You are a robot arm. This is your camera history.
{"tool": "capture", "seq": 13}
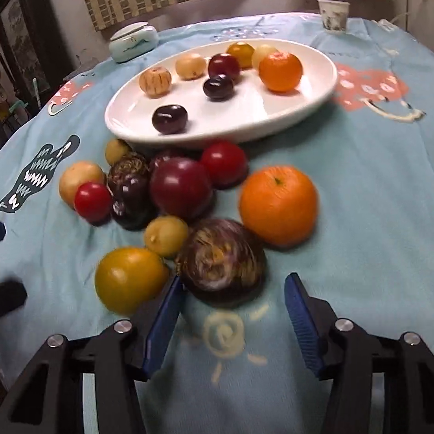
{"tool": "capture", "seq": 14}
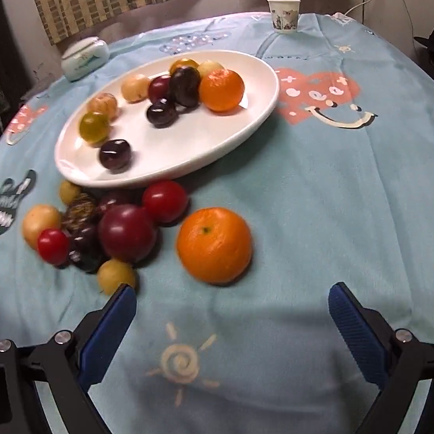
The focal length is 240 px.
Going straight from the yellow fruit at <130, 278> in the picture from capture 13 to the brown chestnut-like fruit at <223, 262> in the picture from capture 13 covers 4.7 centimeters.
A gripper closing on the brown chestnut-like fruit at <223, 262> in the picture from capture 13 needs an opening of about 4.3 centimeters.
